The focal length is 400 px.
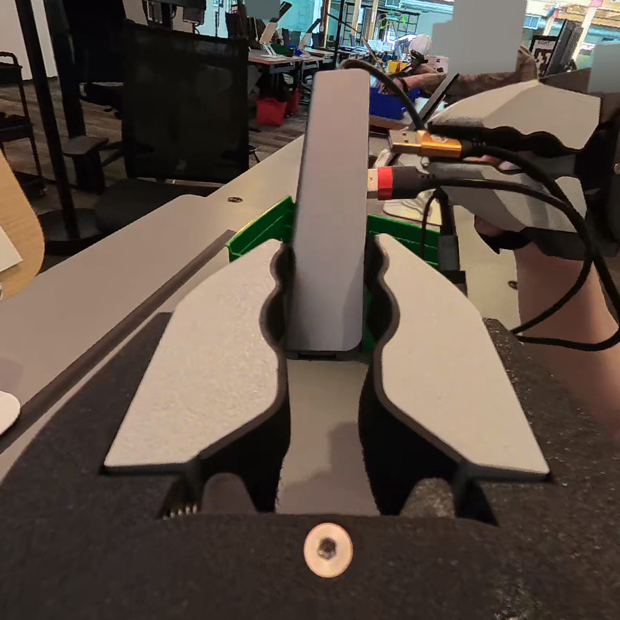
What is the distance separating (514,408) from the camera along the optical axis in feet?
0.237

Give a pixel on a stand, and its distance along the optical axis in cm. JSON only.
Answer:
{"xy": [20, 230], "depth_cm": 33.9}

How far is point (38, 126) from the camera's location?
11.260ft

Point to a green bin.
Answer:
[258, 231]

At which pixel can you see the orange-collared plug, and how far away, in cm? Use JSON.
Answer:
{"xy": [428, 144], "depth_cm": 15.9}

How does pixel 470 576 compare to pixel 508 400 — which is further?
pixel 508 400

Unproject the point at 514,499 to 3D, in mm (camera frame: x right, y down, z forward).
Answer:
(30, 27, 60)

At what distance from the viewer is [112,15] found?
240.6 cm

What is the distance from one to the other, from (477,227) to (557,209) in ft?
0.132

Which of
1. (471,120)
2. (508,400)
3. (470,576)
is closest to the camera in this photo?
(470,576)

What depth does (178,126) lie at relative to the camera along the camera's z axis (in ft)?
4.958

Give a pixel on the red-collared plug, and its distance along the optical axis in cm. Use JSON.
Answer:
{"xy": [392, 183], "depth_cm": 15.0}

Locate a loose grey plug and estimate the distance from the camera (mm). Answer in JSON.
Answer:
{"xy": [449, 246], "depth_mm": 214}

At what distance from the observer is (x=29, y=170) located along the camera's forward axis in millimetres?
2689

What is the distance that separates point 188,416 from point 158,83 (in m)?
1.709

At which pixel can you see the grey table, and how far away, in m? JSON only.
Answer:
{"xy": [88, 298], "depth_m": 0.536}

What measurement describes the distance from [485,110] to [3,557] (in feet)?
0.627

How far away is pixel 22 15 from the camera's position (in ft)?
4.729

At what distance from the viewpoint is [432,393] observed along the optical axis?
76 millimetres

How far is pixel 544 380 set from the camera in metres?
0.077

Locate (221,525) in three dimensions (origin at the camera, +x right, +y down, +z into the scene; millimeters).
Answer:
(-11, 27, 56)

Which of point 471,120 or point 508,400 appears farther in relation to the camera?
point 471,120

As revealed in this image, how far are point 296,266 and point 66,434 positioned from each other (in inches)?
3.30
